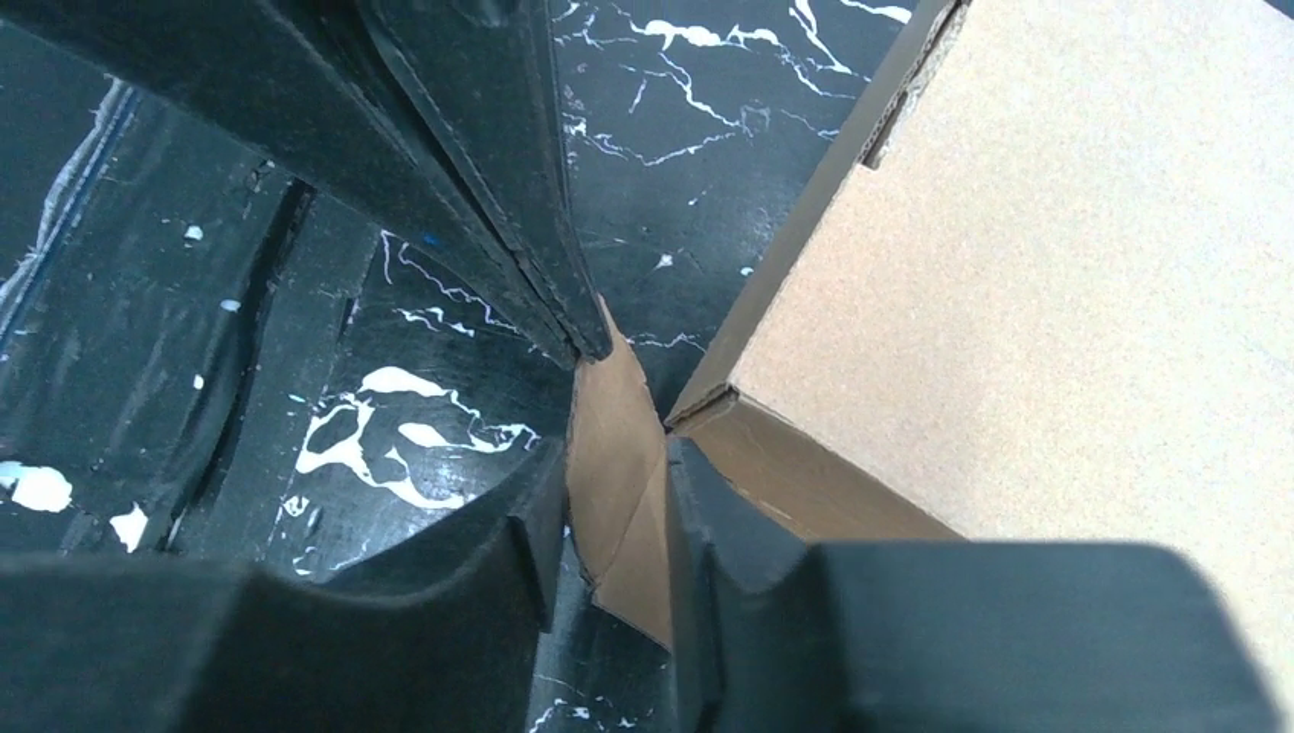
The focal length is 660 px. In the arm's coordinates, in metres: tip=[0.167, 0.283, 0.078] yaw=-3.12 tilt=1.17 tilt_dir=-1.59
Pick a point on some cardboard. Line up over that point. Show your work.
Cardboard: at (995, 370)
Going straight down, the gripper lands at: (613, 452)
Offset right in the image ≈ 0.087 m
Offset up in the image ≈ 0.017 m
Image right, in the arm's axes = (cos(yaw), sin(yaw)) = (cos(-3.12), sin(-3.12)) = (-1.000, -0.022)
Image up, in the arm's axes = (-sin(yaw), cos(yaw)) = (0.022, -1.000)
Move = offset right × image right + offset up × image up = 0.087 × (-1.000, -0.022) + 0.017 × (0.022, -1.000) = (-0.087, -0.019) m
Goal = tip + move = (0.167, 0.283) + (-0.087, -0.019) = (0.080, 0.264) m
Distance to move = √((-0.087)² + (-0.019)²) = 0.089 m
Lined up before moving (within 0.02 m)? 0.089 ≥ 0.02, so no
